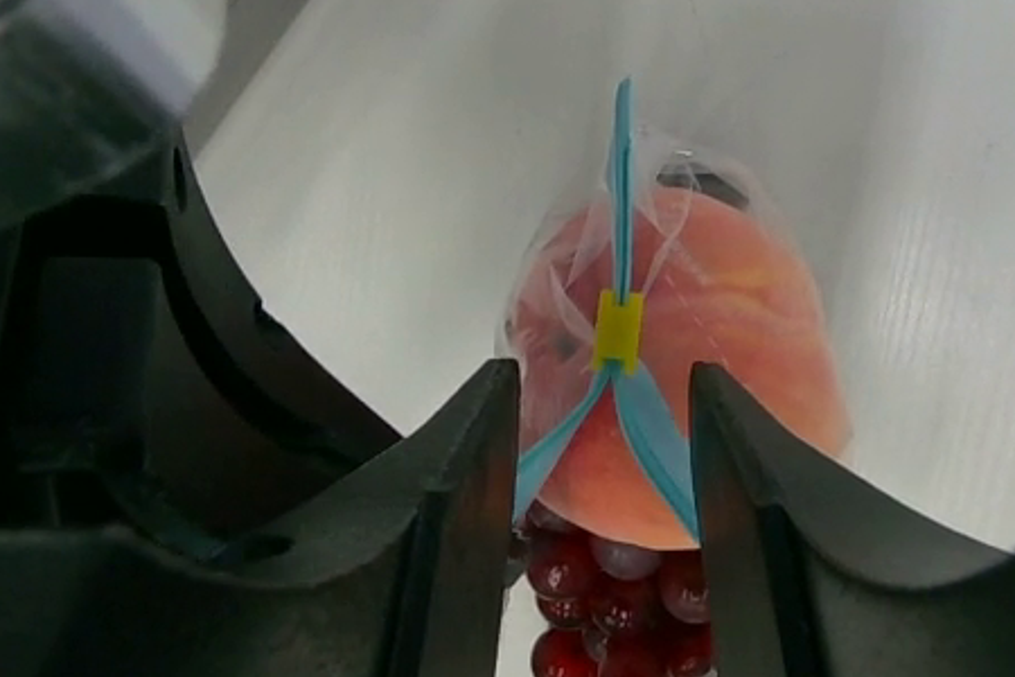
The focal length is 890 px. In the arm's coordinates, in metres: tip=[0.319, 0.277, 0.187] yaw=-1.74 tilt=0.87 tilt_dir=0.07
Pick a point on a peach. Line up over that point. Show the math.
Peach: at (734, 303)
Going straight down, the gripper lands at: (618, 371)
Error right in the image ≈ 0.017 m
Error up in the image ≈ 0.011 m
Image right, in the arm's axes = (cos(yaw), sin(yaw)) = (cos(-1.74), sin(-1.74)) = (-0.168, -0.986)
Image up, in the arm's axes = (-sin(yaw), cos(yaw)) = (0.986, -0.168)
Move = error right * image right + error up * image up = 0.017 * (-0.168, -0.986) + 0.011 * (0.986, -0.168) = (0.008, -0.019) m
Goal = tip + move = (0.319, 0.277) + (0.008, -0.019) = (0.327, 0.258) m
Length of the move = sqrt(0.008^2 + (-0.019)^2) = 0.021 m
Lined up before moving (within 0.02 m)? 0.021 >= 0.02, so no
